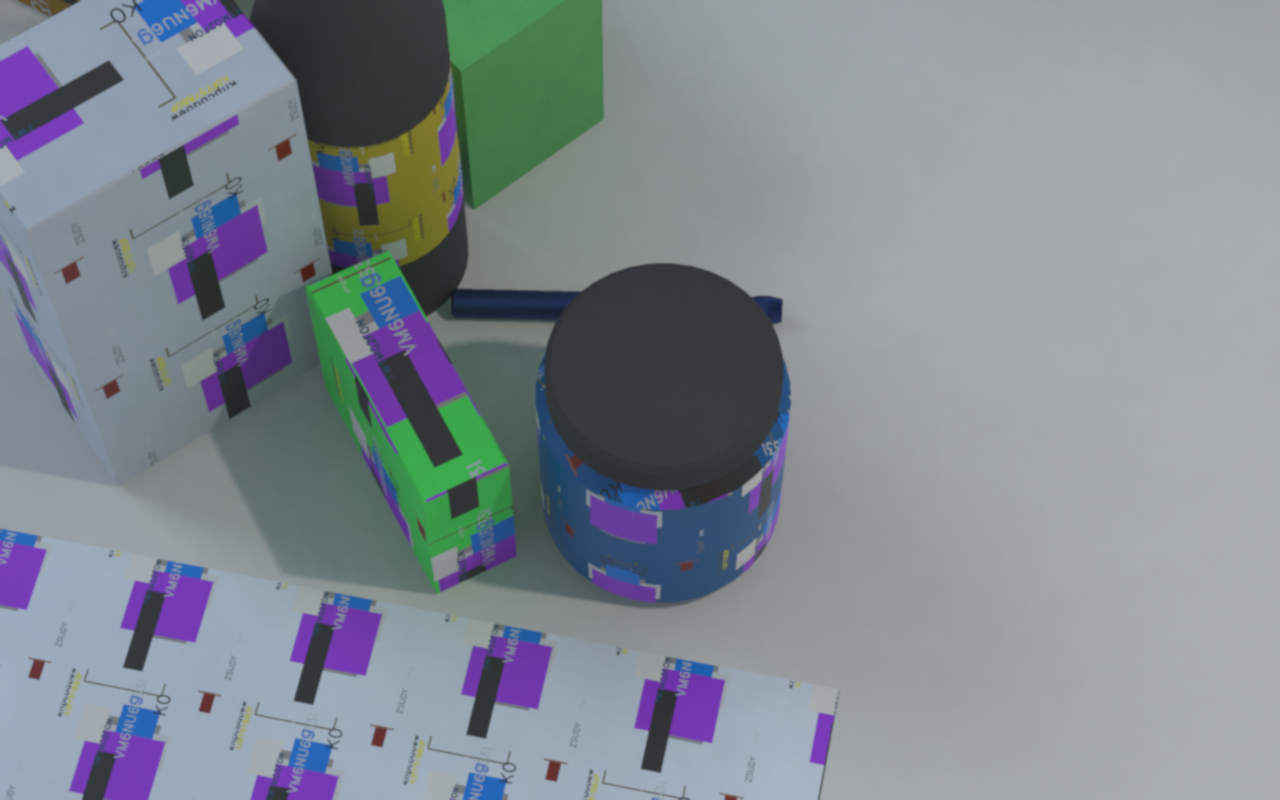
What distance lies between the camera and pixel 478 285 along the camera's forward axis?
986 millimetres

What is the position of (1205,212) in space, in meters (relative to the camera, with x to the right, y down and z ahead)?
(0.198, -0.066, 1.000)

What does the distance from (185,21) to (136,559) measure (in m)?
0.20

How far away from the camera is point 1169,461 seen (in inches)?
37.62

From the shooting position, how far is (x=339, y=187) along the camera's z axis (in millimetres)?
897

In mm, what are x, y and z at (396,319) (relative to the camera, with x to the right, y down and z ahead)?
(-77, -25, 900)

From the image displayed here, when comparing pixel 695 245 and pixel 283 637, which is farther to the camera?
pixel 695 245

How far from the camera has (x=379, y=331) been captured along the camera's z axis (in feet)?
2.94

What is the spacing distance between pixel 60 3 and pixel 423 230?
18.5cm

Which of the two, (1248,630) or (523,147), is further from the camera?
(523,147)

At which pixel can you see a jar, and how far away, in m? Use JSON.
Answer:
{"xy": [662, 432], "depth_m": 0.852}

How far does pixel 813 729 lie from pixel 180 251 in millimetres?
250

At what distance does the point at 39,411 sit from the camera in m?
0.96

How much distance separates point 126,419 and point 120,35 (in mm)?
141

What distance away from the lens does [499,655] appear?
92.2 centimetres

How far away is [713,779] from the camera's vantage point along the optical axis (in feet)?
2.96

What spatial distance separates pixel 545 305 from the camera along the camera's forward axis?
3.186 ft

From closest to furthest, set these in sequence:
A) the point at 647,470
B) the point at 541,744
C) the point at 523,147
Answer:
the point at 647,470, the point at 541,744, the point at 523,147
